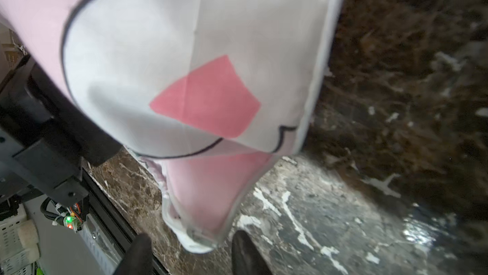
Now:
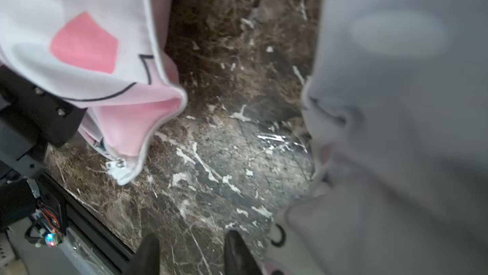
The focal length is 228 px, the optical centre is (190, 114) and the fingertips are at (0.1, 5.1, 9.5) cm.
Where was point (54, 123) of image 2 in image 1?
[97, 140]
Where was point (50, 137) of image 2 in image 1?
[89, 156]
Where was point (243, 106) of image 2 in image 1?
[392, 175]
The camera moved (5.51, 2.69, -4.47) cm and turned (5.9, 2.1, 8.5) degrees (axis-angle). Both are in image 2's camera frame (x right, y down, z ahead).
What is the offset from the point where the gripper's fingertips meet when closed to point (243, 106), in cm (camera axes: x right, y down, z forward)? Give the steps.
Match in image 1: (392, 175)
Lens distortion: small
With the camera's turn undone = (392, 175) rotated by (-5.9, -2.1, -8.5) degrees = (391, 168)
Parallax in x = 391 - 243 = 148 px
Pixels from centre = 391 - 190 = 201 px
Depth = (focal length * move right - pixels from centre * move ahead) / parallax = (228 * 5.51 - 201 * (-4.47)) / 148 = (1256.28 - (-898.47)) / 148 = 2154.75 / 148 = 14.6 cm
Right of the camera = (x - centre x) * depth / focal length = (243 - 190) * 14.6 / 228 = 3.4 cm
Down from the camera = (y - centre y) * depth / focal length = (106 - 114) * 14.6 / 228 = -0.5 cm
Offset = (right, down, depth) - fingertips = (3.4, -0.5, 14.6) - (0.1, 5.1, 9.5) = (3.3, -5.6, 5.1) cm
Is that point where the fingertips would close? no
